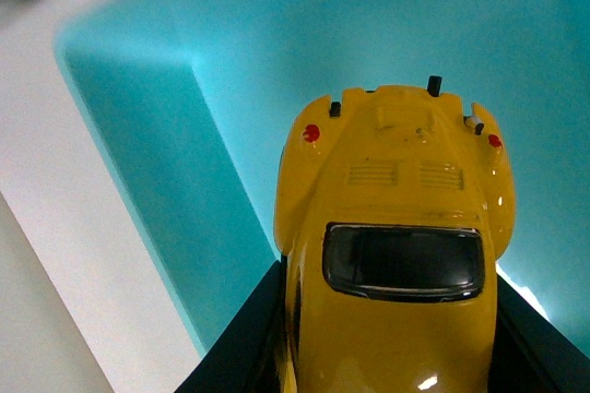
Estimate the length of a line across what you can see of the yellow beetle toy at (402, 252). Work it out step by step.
True span ≈ 4.0 cm
Edges: (281, 252), (503, 252)
Span in pixels = 503 - 281 = 222 px
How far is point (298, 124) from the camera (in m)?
0.079
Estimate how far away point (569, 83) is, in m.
0.251
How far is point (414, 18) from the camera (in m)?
0.260
